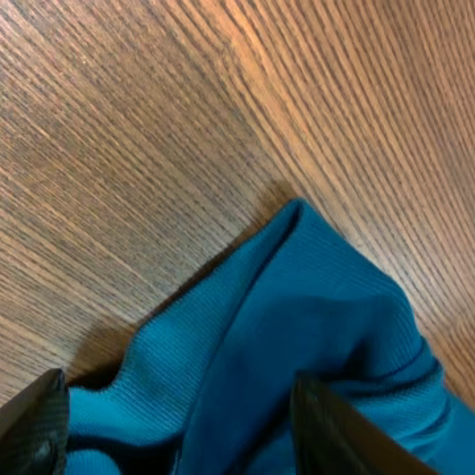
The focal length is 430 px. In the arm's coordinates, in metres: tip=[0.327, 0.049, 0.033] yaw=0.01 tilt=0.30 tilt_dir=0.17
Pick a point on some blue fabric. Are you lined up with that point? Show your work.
Blue fabric: pixel (297, 309)
Going straight down, the gripper lands at: (136, 287)
Gap right in the picture ≈ 0.053 m
Gap up in the picture ≈ -0.011 m
Picture right, in the arm's axes = (cos(yaw), sin(yaw)) = (cos(0.01), sin(0.01)) = (1.000, 0.010)
Picture up, in the arm's axes = (-sin(yaw), cos(yaw)) = (-0.010, 1.000)
Move = gap right × picture right + gap up × picture up = 0.053 × (1.000, 0.010) + (-0.011) × (-0.010, 1.000) = (0.053, -0.010) m
New position = tip + move = (0.327, 0.049) + (0.053, -0.010) = (0.380, 0.039) m
Length of the move = √(0.053² + (-0.010)²) = 0.054 m
Lined up (within 0.02 m)? 0.054 ≥ 0.02, so no
